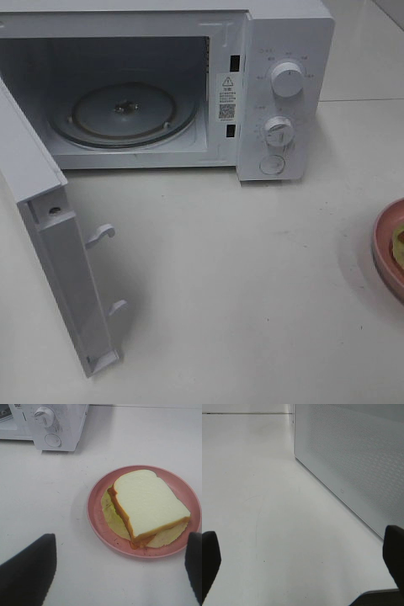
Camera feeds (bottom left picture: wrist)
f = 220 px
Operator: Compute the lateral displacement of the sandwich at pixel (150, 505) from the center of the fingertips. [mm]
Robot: right by 54 millimetres
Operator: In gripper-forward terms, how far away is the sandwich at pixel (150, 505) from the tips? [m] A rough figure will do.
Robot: ~0.24 metres
